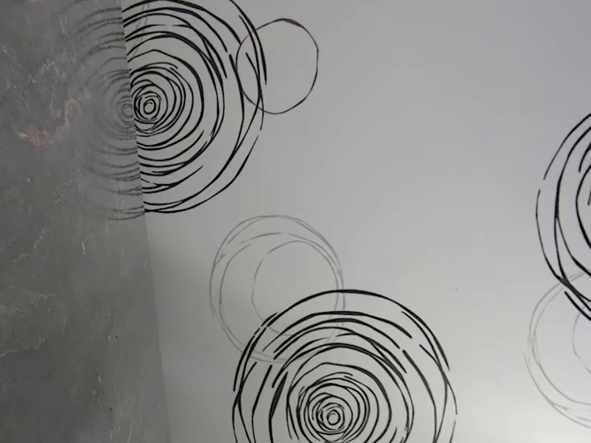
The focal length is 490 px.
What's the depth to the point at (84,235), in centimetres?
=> 33.0
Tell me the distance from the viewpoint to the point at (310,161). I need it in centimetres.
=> 74.1
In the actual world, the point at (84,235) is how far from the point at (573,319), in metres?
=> 0.687
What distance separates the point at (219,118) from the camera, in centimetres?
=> 72.3
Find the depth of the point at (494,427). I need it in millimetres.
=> 767
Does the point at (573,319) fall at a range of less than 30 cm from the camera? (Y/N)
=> N.
